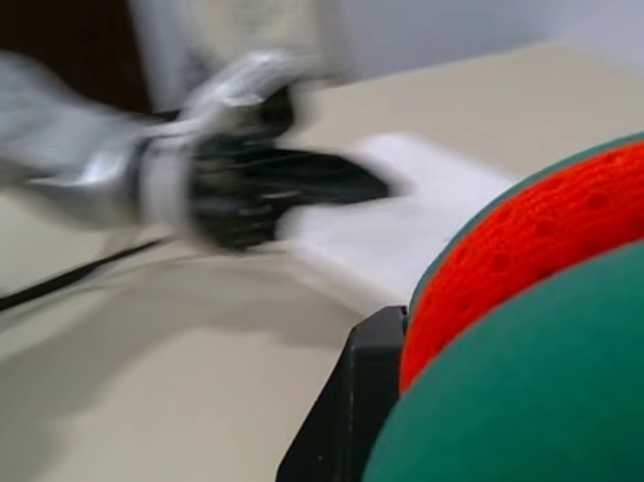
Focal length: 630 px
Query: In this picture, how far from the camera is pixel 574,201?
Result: 63 mm.
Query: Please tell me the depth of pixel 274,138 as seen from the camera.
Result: 322 mm.
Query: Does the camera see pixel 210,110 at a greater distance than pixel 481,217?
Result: Yes.
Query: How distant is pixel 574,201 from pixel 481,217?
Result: 14 mm.
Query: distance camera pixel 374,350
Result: 76 mm.
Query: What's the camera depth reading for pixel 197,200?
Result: 304 mm.
